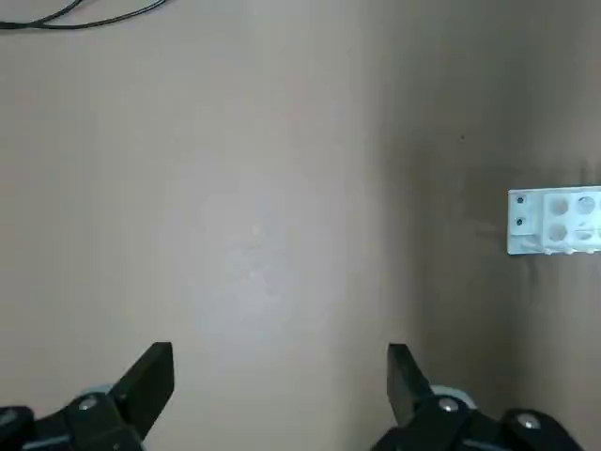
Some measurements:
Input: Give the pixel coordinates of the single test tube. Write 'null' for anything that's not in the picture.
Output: null
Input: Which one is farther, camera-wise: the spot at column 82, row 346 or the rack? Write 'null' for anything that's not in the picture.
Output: The spot at column 82, row 346
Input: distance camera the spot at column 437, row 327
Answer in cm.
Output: ~59.9 centimetres
